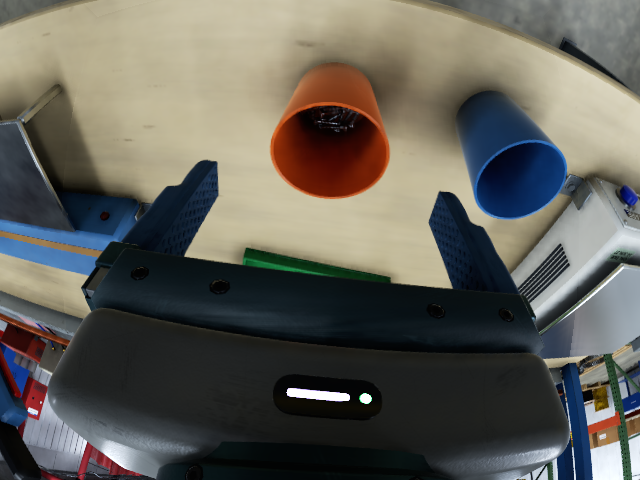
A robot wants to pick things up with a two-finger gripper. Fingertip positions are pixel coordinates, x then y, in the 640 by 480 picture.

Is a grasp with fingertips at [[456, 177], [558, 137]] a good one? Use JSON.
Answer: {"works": true}

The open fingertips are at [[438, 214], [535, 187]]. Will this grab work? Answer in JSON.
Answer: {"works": false, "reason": "slips"}

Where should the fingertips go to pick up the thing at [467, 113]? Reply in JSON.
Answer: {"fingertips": [[460, 184], [556, 129]]}

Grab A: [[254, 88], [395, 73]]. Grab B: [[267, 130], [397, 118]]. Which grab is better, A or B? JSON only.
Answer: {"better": "B", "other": "slips"}

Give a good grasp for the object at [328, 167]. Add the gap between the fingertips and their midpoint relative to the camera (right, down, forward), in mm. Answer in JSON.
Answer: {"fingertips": [[278, 96], [390, 107]], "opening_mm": 90, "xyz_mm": [12, -110, 245]}

